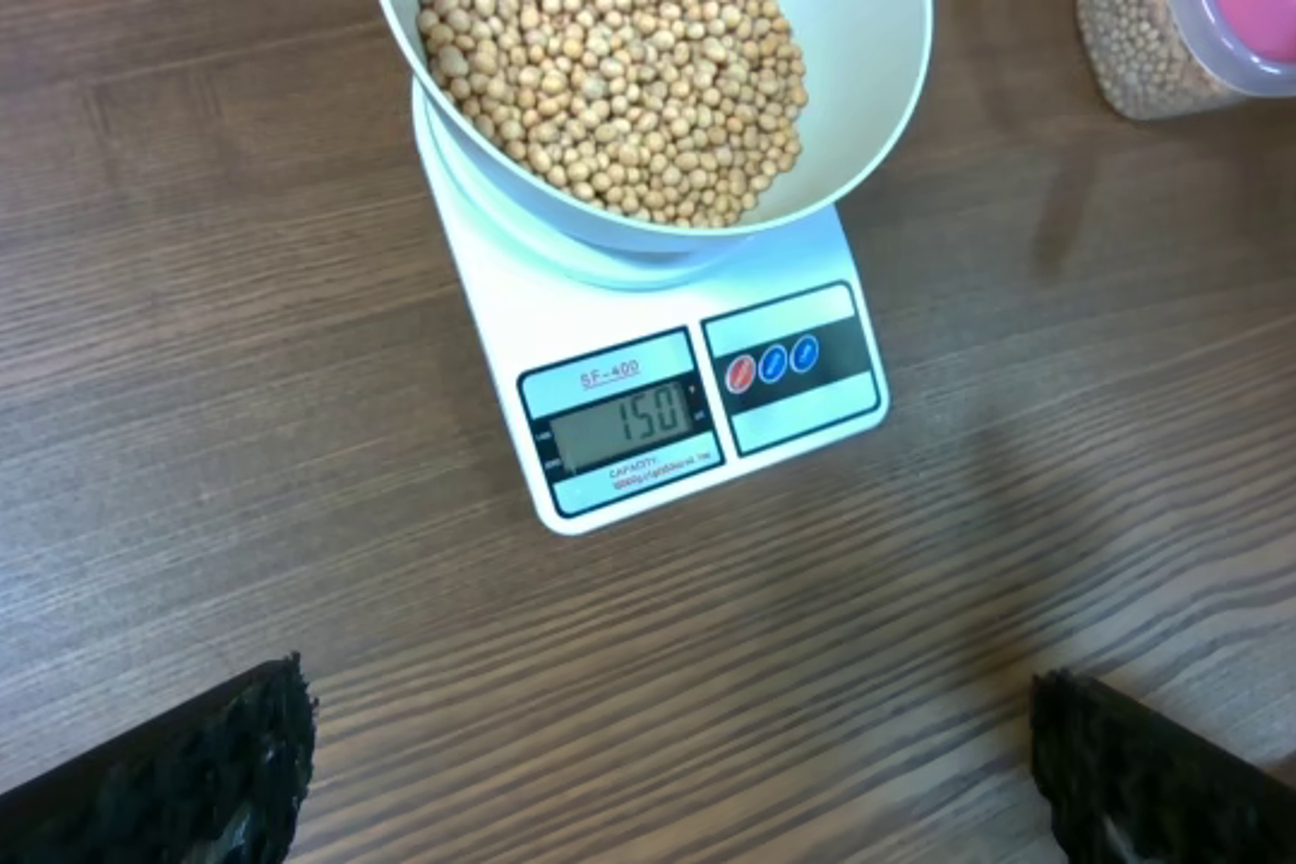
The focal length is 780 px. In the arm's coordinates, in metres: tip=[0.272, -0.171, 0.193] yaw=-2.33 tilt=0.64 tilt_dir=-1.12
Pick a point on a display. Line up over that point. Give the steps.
Display: at (637, 421)
Spot straight below the gripper: (547, 594)
Gap right in the picture ~ 0.029 m
Gap up in the picture ~ 0.064 m
Picture right, in the arm's axes = (cos(yaw), sin(yaw)) = (cos(-2.33), sin(-2.33)) = (-0.688, -0.725)
Picture up, in the arm's axes = (-sin(yaw), cos(yaw)) = (0.725, -0.688)
Move = gap right * picture right + gap up * picture up = 0.029 * (-0.688, -0.725) + 0.064 * (0.725, -0.688) = (0.026, -0.065) m
New position = tip + move = (0.272, -0.171) + (0.026, -0.065) = (0.298, -0.236) m
Distance to move = sqrt(0.026**2 + (-0.065)**2) = 0.070 m
Lined up before moving (within 0.02 m)? 0.070 >= 0.02, so no
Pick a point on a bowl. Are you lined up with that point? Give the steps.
Bowl: at (867, 39)
Spot straight below the gripper: (547, 594)
Gap right in the picture ~ 0.095 m
Gap up in the picture ~ 0.192 m
Picture right, in the arm's axes = (cos(yaw), sin(yaw)) = (cos(-2.33), sin(-2.33)) = (-0.688, -0.725)
Picture up, in the arm's axes = (-sin(yaw), cos(yaw)) = (0.725, -0.688)
Move = gap right * picture right + gap up * picture up = 0.095 * (-0.688, -0.725) + 0.192 * (0.725, -0.688) = (0.074, -0.201) m
New position = tip + move = (0.272, -0.171) + (0.074, -0.201) = (0.346, -0.372) m
Distance to move = sqrt(0.074**2 + (-0.201)**2) = 0.214 m
Lined up (within 0.02 m)? 0.214 >= 0.02, so no
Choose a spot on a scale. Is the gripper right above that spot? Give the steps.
Scale: at (685, 363)
Spot straight below the gripper: (547, 594)
Gap right in the picture ~ 0.047 m
Gap up in the picture ~ 0.087 m
Picture right, in the arm's axes = (cos(yaw), sin(yaw)) = (cos(-2.33), sin(-2.33)) = (-0.688, -0.725)
Picture up, in the arm's axes = (-sin(yaw), cos(yaw)) = (0.725, -0.688)
Move = gap right * picture right + gap up * picture up = 0.047 * (-0.688, -0.725) + 0.087 * (0.725, -0.688) = (0.031, -0.094) m
New position = tip + move = (0.272, -0.171) + (0.031, -0.094) = (0.303, -0.265) m
Distance to move = sqrt(0.031**2 + (-0.094)**2) = 0.099 m
Lined up (within 0.02 m)? 0.099 >= 0.02, so no
